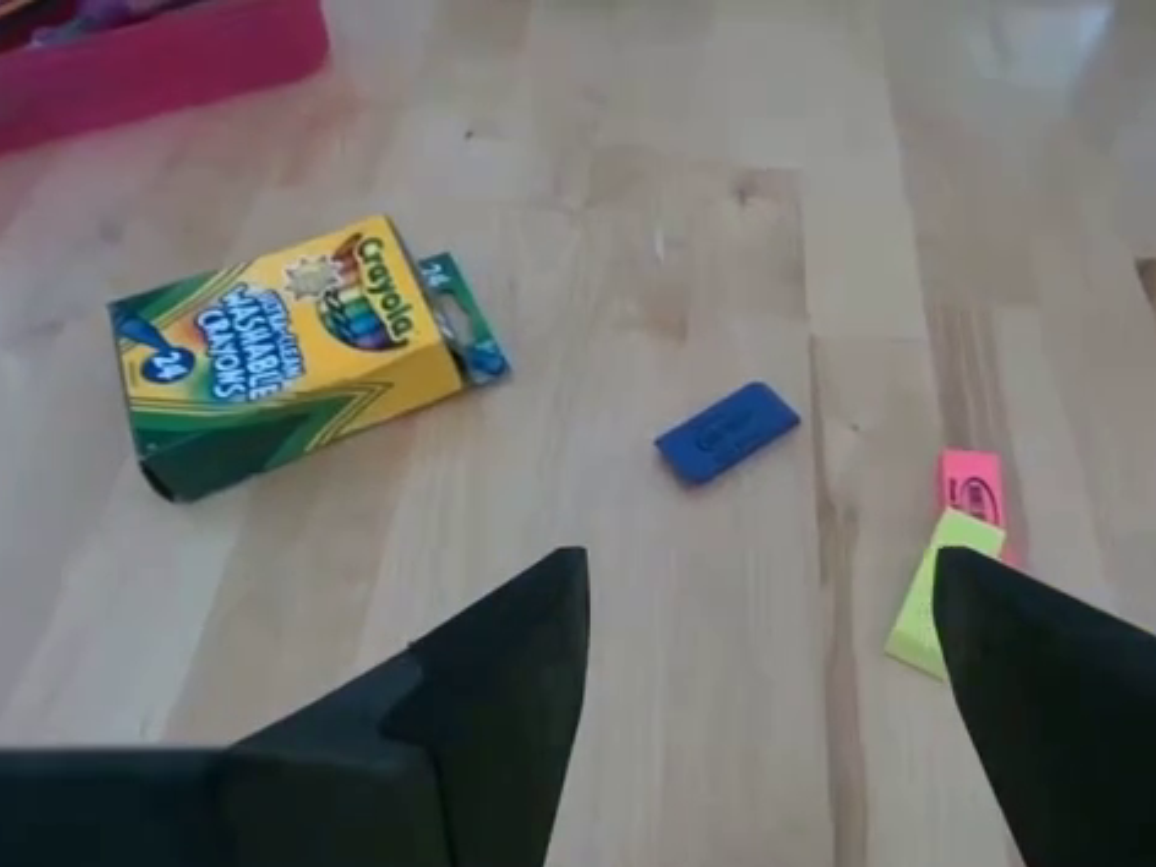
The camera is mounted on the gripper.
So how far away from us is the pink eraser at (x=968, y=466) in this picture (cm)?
~26.8 centimeters
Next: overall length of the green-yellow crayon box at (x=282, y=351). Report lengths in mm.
~121 millimeters
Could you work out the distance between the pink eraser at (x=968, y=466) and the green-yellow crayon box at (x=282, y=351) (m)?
~0.232 meters
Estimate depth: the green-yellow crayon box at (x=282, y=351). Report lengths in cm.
~26.1 centimeters
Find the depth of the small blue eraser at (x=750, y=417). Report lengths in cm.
~27.7 centimeters
